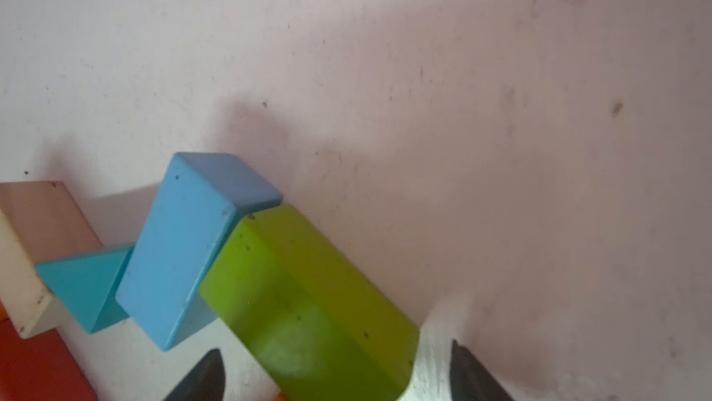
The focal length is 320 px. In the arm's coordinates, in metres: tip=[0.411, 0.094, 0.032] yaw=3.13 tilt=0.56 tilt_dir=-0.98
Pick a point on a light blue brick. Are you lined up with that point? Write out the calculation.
Light blue brick: pixel (180, 244)
Where the gripper would land: (344, 366)
Gap right in the picture ≈ -0.053 m
Gap up in the picture ≈ 0.031 m
Picture right, in the arm's axes = (cos(yaw), sin(yaw)) = (cos(3.13), sin(3.13)) = (-1.000, 0.012)
Picture up, in the arm's axes = (-sin(yaw), cos(yaw)) = (-0.012, -1.000)
Move = gap right · picture right + gap up · picture up = -0.053 · (-1.000, 0.012) + 0.031 · (-0.012, -1.000) = (0.053, -0.032) m
Target = tip + move = (0.411, 0.094) + (0.053, -0.032) = (0.464, 0.062) m
Length of the move = √(0.053² + (-0.032)²) = 0.062 m
Lined up (within 0.02 m)? 0.062 ≥ 0.02, so no
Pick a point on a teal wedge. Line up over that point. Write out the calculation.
Teal wedge: pixel (85, 284)
Where the gripper would land: (344, 366)
Gap right in the picture ≈ -0.098 m
Gap up in the picture ≈ 0.015 m
Picture right, in the arm's axes = (cos(yaw), sin(yaw)) = (cos(3.13), sin(3.13)) = (-1.000, 0.012)
Picture up, in the arm's axes = (-sin(yaw), cos(yaw)) = (-0.012, -1.000)
Move = gap right · picture right + gap up · picture up = -0.098 · (-1.000, 0.012) + 0.015 · (-0.012, -1.000) = (0.098, -0.016) m
Target = tip + move = (0.411, 0.094) + (0.098, -0.016) = (0.509, 0.078) m
Length of the move = √(0.098² + (-0.016)²) = 0.099 m
Lined up before the move (within 0.02 m)? 0.099 ≥ 0.02, so no
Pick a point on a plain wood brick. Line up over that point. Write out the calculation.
Plain wood brick: pixel (21, 244)
Where the gripper would land: (344, 366)
Gap right in the picture ≈ -0.135 m
Gap up in the picture ≈ 0.026 m
Picture right, in the arm's axes = (cos(yaw), sin(yaw)) = (cos(3.13), sin(3.13)) = (-1.000, 0.012)
Picture up, in the arm's axes = (-sin(yaw), cos(yaw)) = (-0.012, -1.000)
Move = gap right · picture right + gap up · picture up = -0.135 · (-1.000, 0.012) + 0.026 · (-0.012, -1.000) = (0.135, -0.028) m
Target = tip + move = (0.411, 0.094) + (0.135, -0.028) = (0.546, 0.066) m
Length of the move = √(0.135² + (-0.028)²) = 0.138 m
Lined up before the move (within 0.02 m)? 0.138 ≥ 0.02, so no
